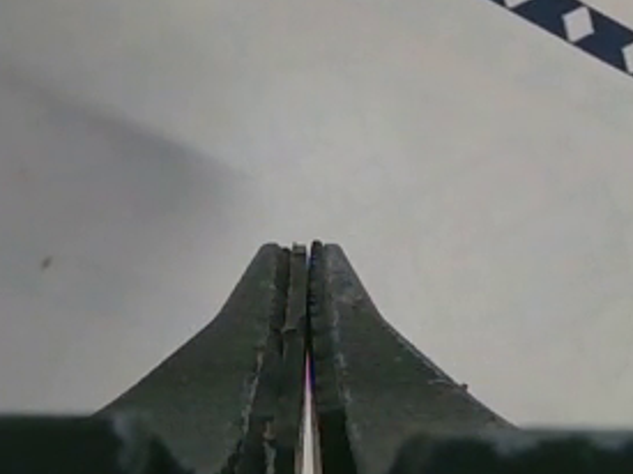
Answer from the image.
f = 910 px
pixel (383, 222) depth (from camera) (cm):
19.9
pixel (176, 102) distance from lens (cm):
17.8
pixel (629, 403) z distance from camera (cm):
23.3
